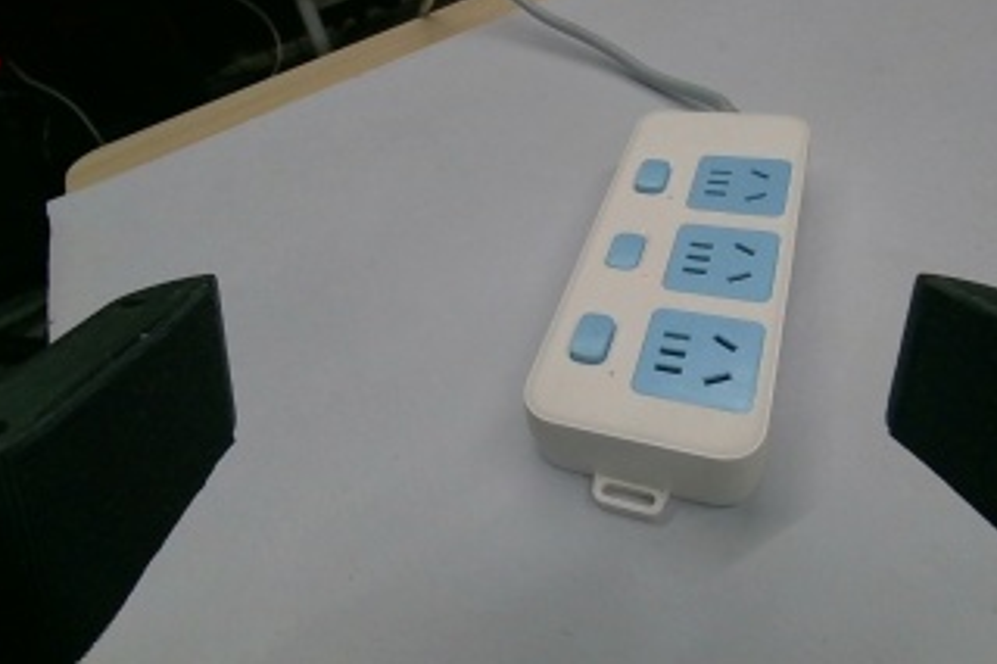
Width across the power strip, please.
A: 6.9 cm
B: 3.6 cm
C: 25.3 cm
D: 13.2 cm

A

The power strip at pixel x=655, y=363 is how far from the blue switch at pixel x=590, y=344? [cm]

2.1 cm

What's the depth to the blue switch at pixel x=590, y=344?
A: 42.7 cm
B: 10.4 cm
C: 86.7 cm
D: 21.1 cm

D

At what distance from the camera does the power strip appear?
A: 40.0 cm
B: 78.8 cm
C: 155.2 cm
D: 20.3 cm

D

